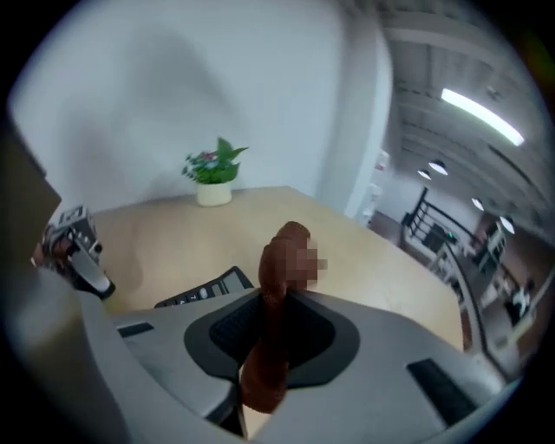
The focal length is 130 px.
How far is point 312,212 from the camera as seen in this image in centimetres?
52.4

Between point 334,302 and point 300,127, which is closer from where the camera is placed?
point 334,302

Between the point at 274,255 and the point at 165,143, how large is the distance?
0.537m

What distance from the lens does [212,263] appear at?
23.9 cm

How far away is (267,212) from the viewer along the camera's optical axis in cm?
45.8

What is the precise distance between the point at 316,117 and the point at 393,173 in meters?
4.551

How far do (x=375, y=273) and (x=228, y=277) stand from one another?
1.159 feet

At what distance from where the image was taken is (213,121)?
398 millimetres

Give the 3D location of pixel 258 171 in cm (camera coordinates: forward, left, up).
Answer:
(64.2, 9.1, 25.7)

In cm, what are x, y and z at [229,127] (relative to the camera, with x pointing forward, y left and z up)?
(44.8, 19.3, 38.1)

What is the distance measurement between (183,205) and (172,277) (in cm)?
29.4

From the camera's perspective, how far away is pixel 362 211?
1.509m

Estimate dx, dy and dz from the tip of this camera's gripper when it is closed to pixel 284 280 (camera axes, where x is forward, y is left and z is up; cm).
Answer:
(-1.3, -1.3, 0.8)

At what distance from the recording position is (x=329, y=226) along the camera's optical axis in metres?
0.448

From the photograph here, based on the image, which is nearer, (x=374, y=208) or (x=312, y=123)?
(x=312, y=123)

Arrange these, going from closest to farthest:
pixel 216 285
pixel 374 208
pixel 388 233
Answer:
pixel 216 285
pixel 374 208
pixel 388 233

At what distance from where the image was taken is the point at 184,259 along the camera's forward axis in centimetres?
22.7

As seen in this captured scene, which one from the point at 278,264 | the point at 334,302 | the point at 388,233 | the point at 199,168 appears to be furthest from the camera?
the point at 388,233

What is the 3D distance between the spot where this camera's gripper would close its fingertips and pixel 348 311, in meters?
0.067

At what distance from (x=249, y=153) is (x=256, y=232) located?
1.359 ft

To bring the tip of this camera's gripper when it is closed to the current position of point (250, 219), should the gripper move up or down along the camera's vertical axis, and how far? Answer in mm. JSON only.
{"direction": "up", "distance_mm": 57}

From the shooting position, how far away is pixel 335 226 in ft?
1.499

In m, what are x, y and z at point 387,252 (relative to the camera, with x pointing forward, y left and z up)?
(0.368, -0.385, -0.110)

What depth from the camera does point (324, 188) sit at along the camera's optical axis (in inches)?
43.94

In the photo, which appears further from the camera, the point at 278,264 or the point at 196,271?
the point at 196,271

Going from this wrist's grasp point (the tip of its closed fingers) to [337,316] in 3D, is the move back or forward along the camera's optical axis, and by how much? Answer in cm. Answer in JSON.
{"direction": "back", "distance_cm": 5.0}

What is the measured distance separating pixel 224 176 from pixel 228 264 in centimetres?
28.5
